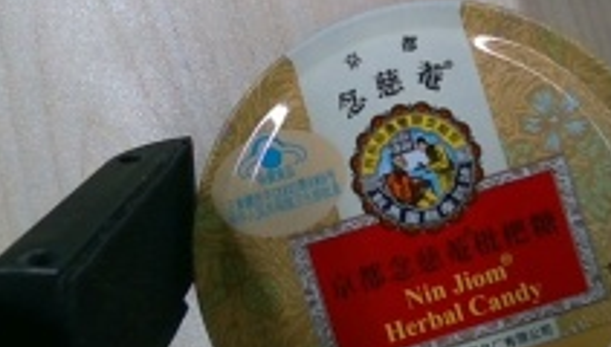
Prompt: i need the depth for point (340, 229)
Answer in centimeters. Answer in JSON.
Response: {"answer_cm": 8.9}

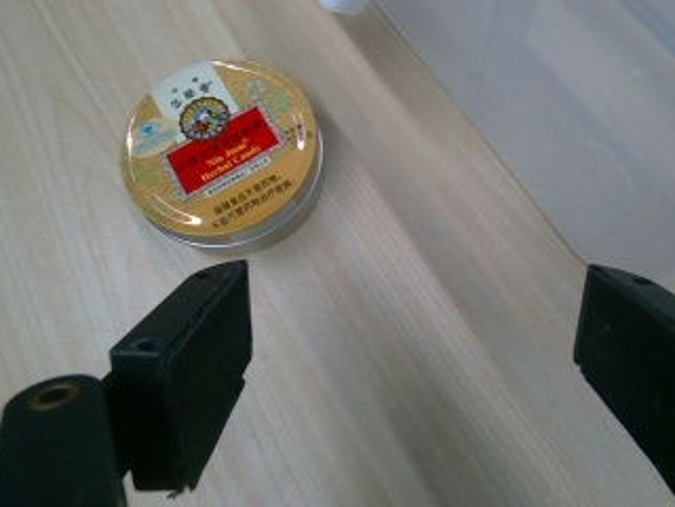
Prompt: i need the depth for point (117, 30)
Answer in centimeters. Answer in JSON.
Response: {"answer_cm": 21.4}

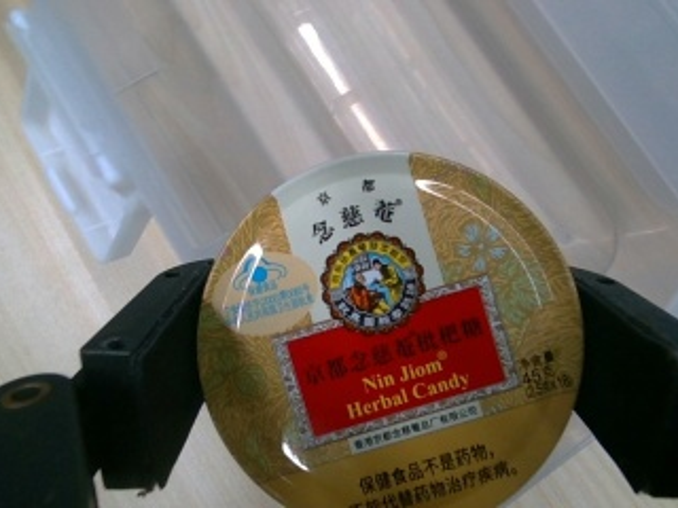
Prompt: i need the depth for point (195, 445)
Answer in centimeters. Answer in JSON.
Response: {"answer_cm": 21.3}

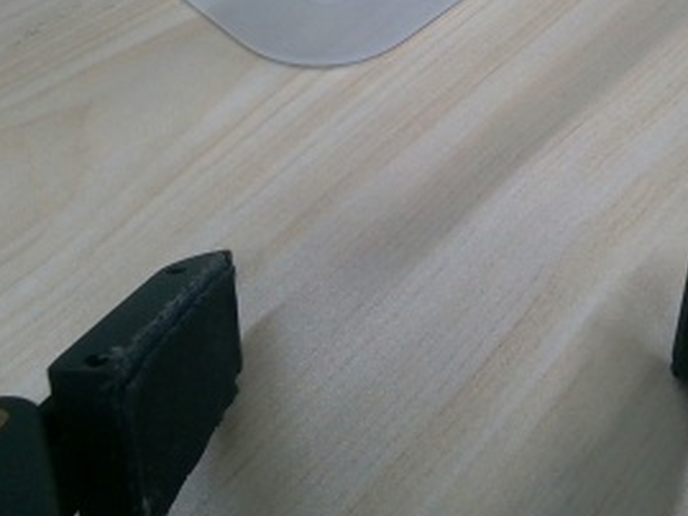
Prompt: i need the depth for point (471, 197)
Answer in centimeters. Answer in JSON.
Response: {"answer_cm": 15.4}

